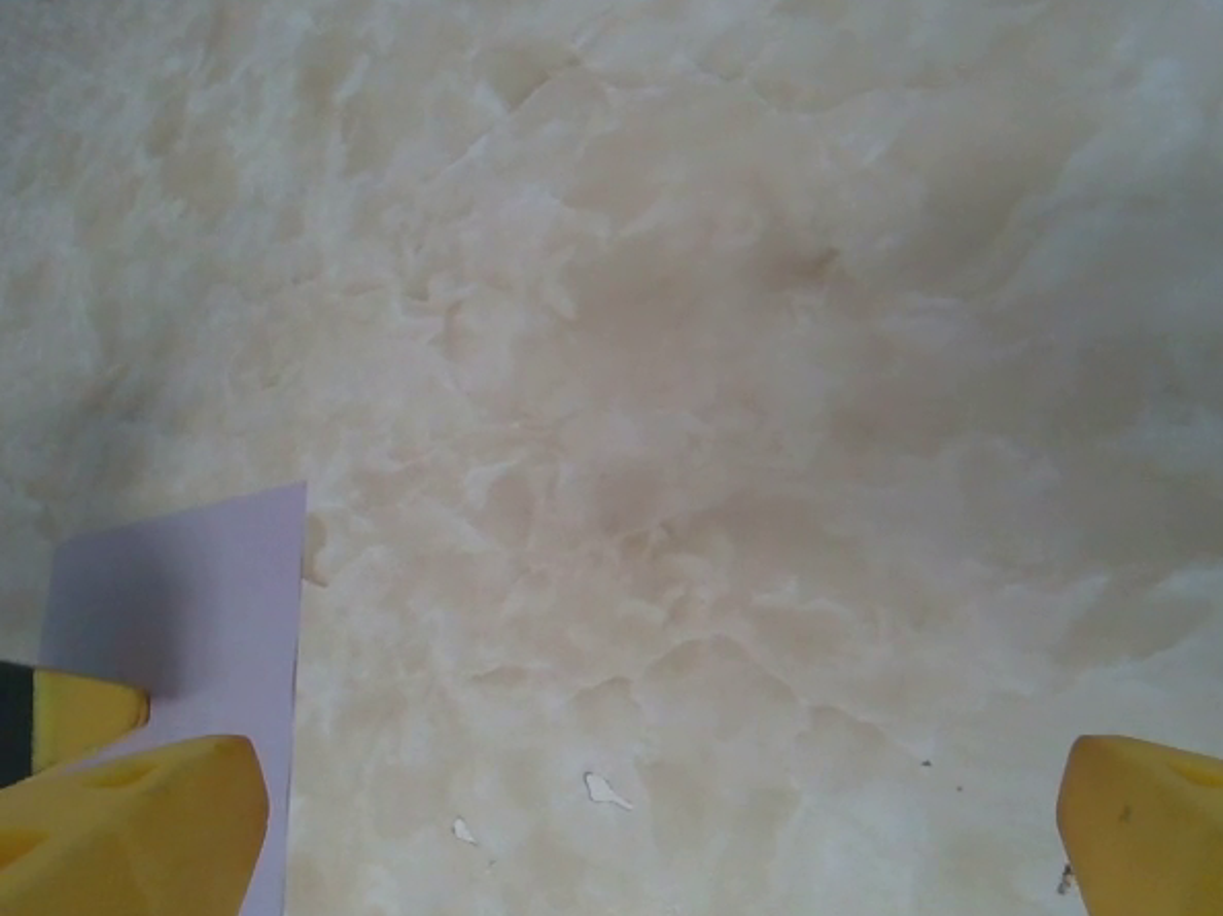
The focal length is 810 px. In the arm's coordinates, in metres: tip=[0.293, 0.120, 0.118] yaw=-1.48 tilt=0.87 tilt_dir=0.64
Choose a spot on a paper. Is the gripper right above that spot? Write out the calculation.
Paper: at (180, 606)
Spot straight below the gripper: (911, 730)
Error right in the picture ≈ -0.300 m
Error up in the picture ≈ 0.043 m
Picture right, in the arm's axes = (cos(yaw), sin(yaw)) = (cos(-1.48), sin(-1.48)) = (0.091, -0.996)
Picture up, in the arm's axes = (-sin(yaw), cos(yaw)) = (0.996, 0.091)
Move = error right × picture right + error up × picture up = -0.300 × (0.091, -0.996) + 0.043 × (0.996, 0.091) = (0.016, 0.303) m
New position = tip + move = (0.293, 0.120) + (0.016, 0.303) = (0.309, 0.423) m
Distance to move = √(0.016² + 0.303²) = 0.303 m
Lined up (within 0.02 m)? 0.303 ≥ 0.02, so no
